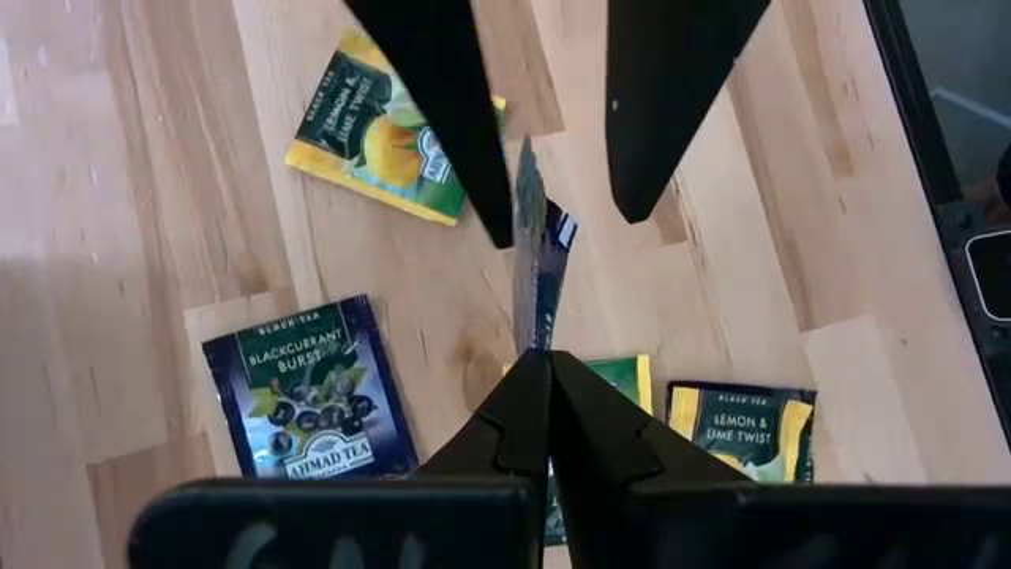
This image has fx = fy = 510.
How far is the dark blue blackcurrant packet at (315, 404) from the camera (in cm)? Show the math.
Real span: about 6.5 cm
Opposite edges: (230, 431), (393, 381)
Span in the image = sqrt((393 - 230)^2 + (431 - 381)^2) = 170 px
Depth = focal length * real span / span in the image = 510 * 6.5 / 170 = 19.5 cm
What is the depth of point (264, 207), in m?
0.21
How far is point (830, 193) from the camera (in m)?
0.26
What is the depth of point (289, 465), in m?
0.20
